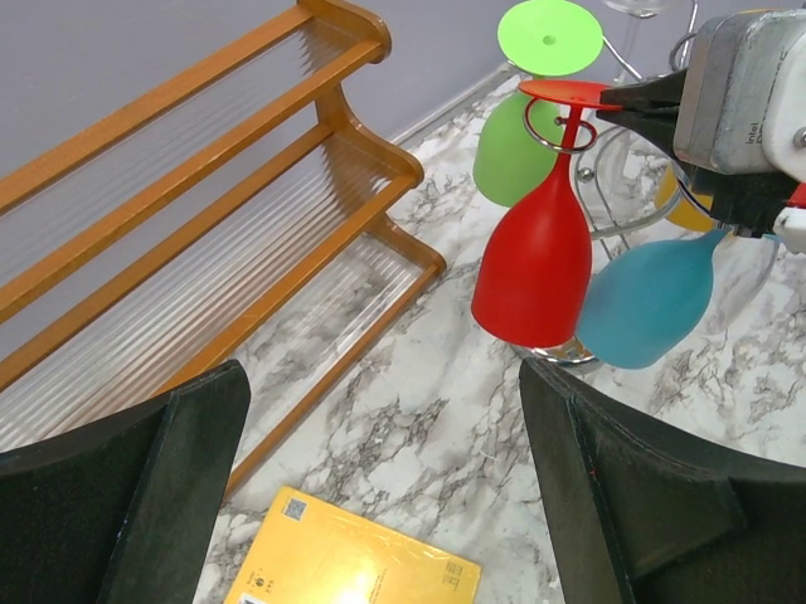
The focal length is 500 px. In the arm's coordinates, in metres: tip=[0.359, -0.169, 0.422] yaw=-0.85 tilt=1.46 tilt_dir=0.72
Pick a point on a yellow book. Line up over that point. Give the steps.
Yellow book: pixel (315, 553)
Going straight down, the gripper lands at: (405, 551)
Error right in the image ≈ -0.087 m
Error up in the image ≈ -0.001 m
Image right, in the arm's axes = (cos(yaw), sin(yaw)) = (cos(-0.85), sin(-0.85)) = (0.660, -0.751)
Image up, in the arm's axes = (-sin(yaw), cos(yaw)) = (0.751, 0.660)
Move = error right * image right + error up * image up = -0.087 * (0.660, -0.751) + (-0.001) * (0.751, 0.660) = (-0.058, 0.065) m
New position = tip + move = (0.359, -0.169) + (-0.058, 0.065) = (0.301, -0.104) m
Length of the move = sqrt((-0.058)^2 + 0.065^2) = 0.087 m
Lined up before the move (within 0.02 m)? 0.087 >= 0.02, so no
